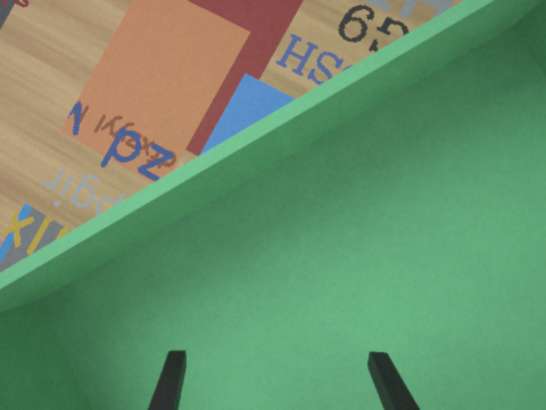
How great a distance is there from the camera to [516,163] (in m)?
0.19

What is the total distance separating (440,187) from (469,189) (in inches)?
0.51

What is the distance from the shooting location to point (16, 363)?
0.15 metres

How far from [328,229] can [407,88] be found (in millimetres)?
80

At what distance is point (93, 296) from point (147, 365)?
0.04 metres

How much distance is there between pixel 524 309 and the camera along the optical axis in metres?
0.18

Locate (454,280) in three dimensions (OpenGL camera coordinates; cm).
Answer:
(8.5, -3.6, -18.6)

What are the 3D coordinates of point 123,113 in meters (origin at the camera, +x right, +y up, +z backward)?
(-0.080, 0.049, -0.196)

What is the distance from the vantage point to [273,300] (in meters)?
0.19

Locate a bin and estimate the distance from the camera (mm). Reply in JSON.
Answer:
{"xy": [336, 246], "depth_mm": 187}

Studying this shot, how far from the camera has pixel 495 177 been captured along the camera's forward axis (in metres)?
0.19

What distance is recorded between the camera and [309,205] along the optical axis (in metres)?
0.19

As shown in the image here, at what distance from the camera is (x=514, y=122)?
190mm

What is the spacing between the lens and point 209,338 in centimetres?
18.5

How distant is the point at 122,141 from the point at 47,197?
0.05 m
